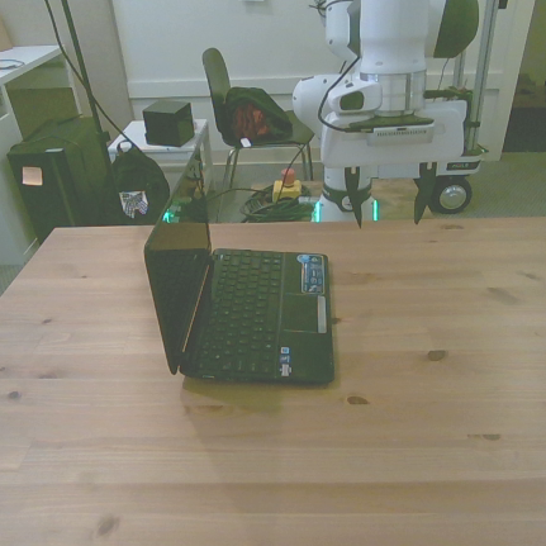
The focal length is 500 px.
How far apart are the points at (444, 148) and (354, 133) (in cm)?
12.8
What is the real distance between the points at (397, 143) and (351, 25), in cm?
17.1
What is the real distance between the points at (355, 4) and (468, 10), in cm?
15.2
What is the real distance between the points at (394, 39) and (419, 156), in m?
0.163
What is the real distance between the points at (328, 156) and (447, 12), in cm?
24.8
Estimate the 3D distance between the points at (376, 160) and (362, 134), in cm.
4.2
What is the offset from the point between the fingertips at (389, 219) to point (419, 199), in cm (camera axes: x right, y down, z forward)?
3.9, -2.8, -2.7
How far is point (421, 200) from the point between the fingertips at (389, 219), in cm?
5.5
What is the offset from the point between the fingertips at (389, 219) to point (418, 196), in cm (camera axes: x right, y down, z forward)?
3.7, -3.2, -2.7
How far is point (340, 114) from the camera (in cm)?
67.0
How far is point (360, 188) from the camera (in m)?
0.730
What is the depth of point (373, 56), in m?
0.638
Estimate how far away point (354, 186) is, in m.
0.730
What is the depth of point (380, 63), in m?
0.633
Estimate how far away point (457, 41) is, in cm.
68.8
